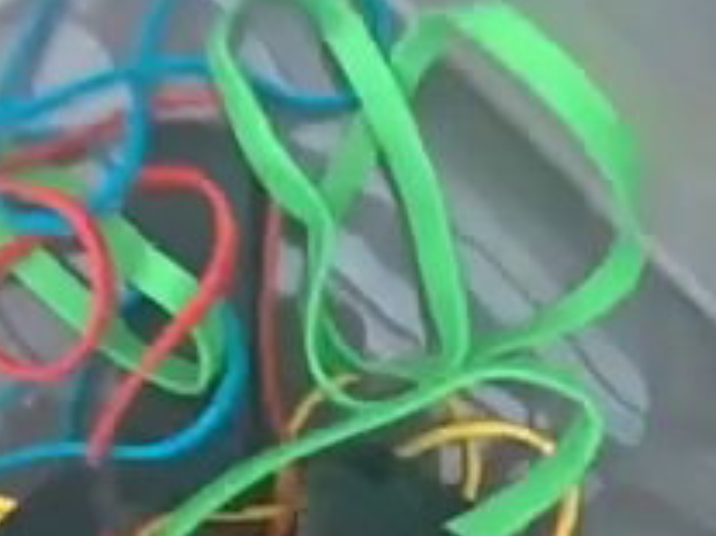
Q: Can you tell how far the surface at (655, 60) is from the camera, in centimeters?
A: About 20.2 cm.
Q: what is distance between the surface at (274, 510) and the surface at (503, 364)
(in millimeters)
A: 43 mm
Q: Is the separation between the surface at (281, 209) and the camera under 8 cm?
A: Nope
